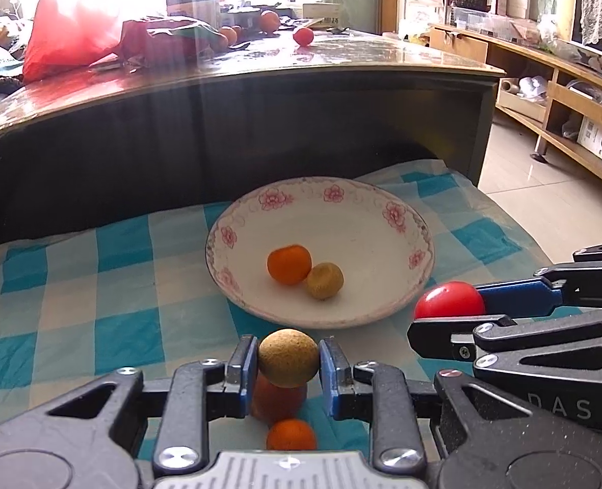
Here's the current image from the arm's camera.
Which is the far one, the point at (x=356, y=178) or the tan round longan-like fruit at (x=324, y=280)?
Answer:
The point at (x=356, y=178)
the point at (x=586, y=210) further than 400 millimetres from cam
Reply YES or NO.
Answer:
YES
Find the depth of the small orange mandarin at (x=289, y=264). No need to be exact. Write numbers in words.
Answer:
Two hundred eighty-five millimetres
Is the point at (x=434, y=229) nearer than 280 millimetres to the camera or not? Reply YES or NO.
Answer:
NO
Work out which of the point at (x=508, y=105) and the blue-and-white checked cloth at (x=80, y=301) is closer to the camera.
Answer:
The blue-and-white checked cloth at (x=80, y=301)
